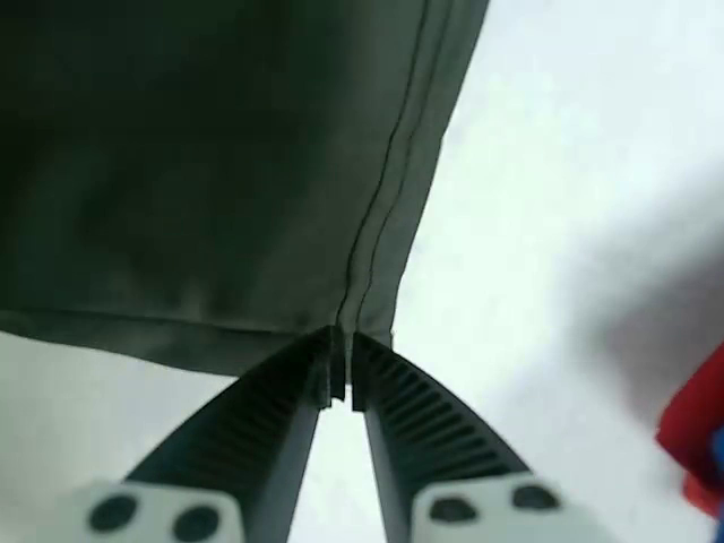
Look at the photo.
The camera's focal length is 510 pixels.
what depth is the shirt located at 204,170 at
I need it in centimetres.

14.4 cm, roughly.

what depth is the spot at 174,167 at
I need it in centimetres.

14.4 cm, roughly.

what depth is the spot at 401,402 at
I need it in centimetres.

10.2 cm, roughly.

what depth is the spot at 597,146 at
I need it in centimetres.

14.0 cm, roughly.

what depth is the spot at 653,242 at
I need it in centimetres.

14.9 cm, roughly.

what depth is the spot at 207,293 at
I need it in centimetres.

15.6 cm, roughly.

